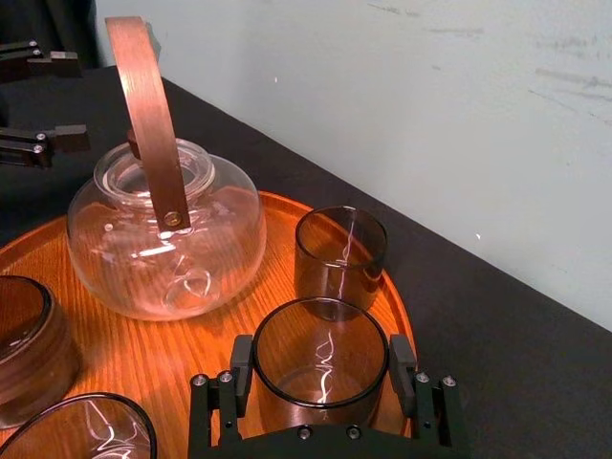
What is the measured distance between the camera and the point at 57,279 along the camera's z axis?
298mm

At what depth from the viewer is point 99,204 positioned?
24.3 cm

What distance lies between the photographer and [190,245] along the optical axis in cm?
23.6

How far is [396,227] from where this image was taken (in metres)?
0.37

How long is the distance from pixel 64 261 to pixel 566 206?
1.320ft

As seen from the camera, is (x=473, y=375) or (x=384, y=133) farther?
(x=384, y=133)

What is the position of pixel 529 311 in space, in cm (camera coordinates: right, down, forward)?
(17.6, 6.1, 29.8)

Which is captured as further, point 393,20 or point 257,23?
point 257,23

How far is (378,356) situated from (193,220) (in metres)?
0.14

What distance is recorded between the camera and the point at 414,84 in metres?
0.33

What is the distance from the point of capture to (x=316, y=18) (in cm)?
37.9

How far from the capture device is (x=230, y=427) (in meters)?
0.14

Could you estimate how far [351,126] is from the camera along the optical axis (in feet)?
1.33

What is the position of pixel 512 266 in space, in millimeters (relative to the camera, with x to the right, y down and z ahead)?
(181, 27, 332)

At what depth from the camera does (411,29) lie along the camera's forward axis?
31.2 centimetres

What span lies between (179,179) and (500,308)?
0.26 metres

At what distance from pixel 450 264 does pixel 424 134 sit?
12.1 centimetres

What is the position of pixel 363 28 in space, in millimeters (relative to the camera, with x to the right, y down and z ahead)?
(51, -191, 344)

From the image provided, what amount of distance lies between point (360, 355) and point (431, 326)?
0.364 ft

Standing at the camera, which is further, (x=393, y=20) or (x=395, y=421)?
(x=393, y=20)

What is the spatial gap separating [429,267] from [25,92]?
2.211 ft

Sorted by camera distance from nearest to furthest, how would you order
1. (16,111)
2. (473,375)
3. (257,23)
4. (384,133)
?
(473,375), (384,133), (257,23), (16,111)

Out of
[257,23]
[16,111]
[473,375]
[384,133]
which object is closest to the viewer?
[473,375]
